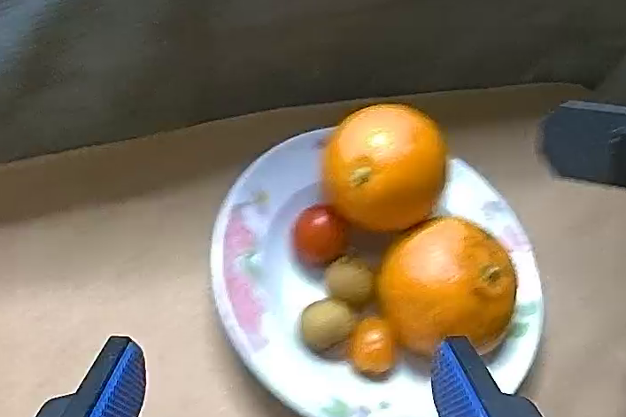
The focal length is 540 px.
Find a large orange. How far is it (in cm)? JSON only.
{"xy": [385, 161], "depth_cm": 24.3}
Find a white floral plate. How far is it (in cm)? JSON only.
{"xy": [262, 289], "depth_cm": 25.8}
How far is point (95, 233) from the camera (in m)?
0.273
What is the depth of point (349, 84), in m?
0.327
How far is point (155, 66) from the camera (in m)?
0.246
